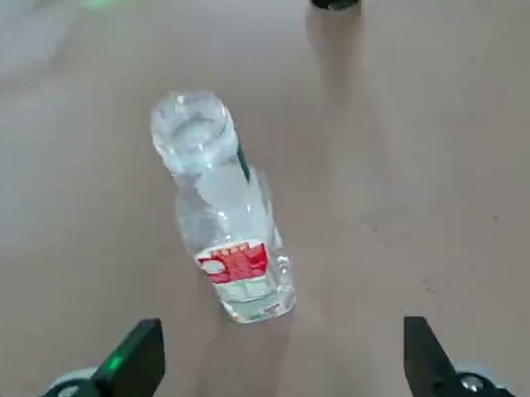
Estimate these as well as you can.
1. Align with the bottle seen at (229, 232): left or right?
left
2. how far ahead of the gripper tips is the bottle seen at (229, 232) along its axis
approx. 8.4 cm
3. Up or down from the gripper's aim in the wrist cam: how far to the bottle seen at (229, 232)?
up: 1.2 cm
